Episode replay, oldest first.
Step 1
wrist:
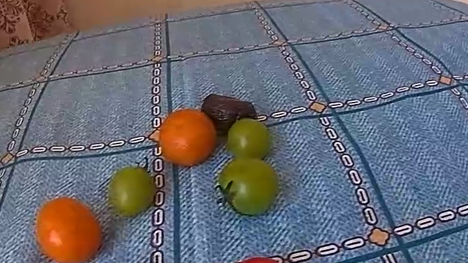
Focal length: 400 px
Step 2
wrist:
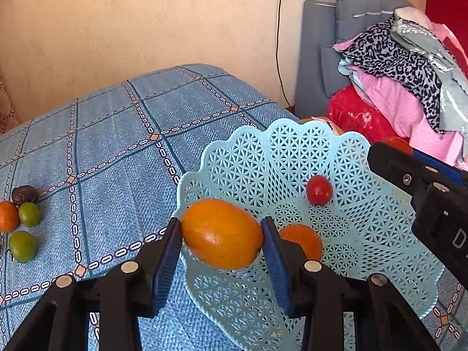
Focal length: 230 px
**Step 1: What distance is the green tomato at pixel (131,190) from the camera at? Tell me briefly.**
About 23.4 cm from the camera.

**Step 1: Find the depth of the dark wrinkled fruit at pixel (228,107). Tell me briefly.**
It's about 27.5 cm away.

